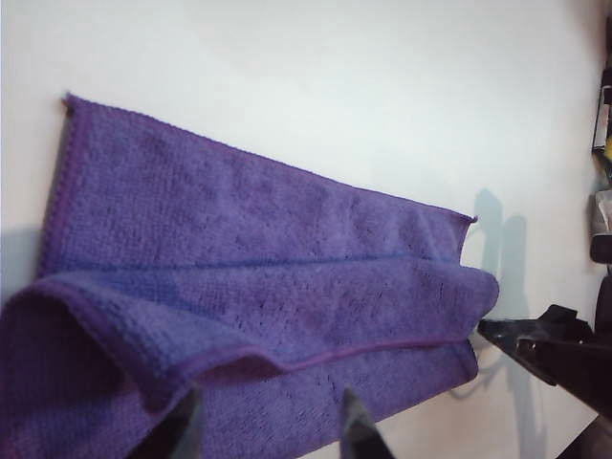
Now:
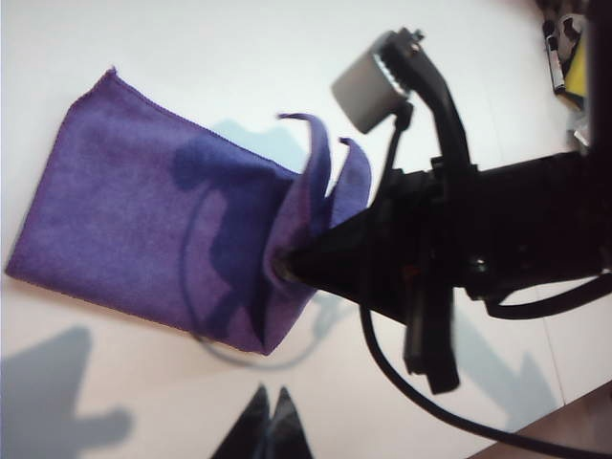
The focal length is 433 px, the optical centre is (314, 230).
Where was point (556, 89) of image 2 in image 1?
[594, 149]
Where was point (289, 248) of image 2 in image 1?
moved
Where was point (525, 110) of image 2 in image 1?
[569, 167]
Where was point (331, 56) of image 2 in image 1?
[436, 61]
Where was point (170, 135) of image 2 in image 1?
[214, 155]
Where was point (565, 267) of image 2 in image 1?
moved
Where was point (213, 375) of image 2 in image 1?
out of view
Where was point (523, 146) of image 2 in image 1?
[558, 211]
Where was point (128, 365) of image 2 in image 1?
out of view
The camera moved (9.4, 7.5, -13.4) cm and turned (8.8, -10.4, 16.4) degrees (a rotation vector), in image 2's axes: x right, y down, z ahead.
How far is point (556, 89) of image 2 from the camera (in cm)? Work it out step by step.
In image 1: (594, 149)
Lens distortion: small
Without the rotation = (594, 149) rotated by (-8.8, 10.4, -16.4) degrees = (678, 114)
Parallax in x = 678 - 556 = 122 px
Pixels from centre = 678 - 314 = 364 px
Depth = (focal length * move right - pixels from centre * move ahead) / parallax = (433 * 9.4 - 364 * (-13.4)) / 122 = (4070.2 - (-4877.6)) / 122 = 8947.8 / 122 = 73.3 cm
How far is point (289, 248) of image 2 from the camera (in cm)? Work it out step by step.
In image 1: it moved, so can't triangulate
Depth by eye ~ 24.8 cm
